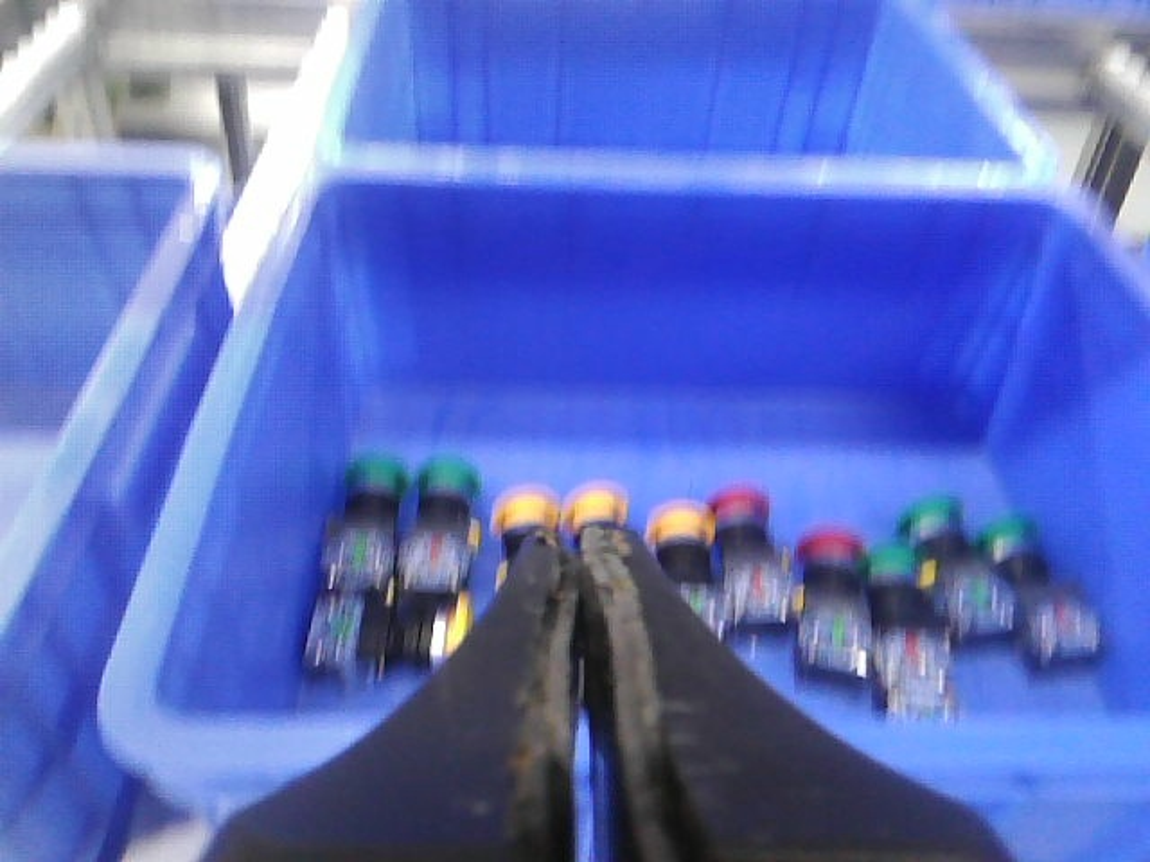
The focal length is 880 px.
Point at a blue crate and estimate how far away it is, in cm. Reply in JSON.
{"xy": [780, 85], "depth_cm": 77.5}
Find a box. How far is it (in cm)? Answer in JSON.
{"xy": [856, 349], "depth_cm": 56.2}
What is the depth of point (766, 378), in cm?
57.6
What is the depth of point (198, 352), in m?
0.415
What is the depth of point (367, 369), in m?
0.554
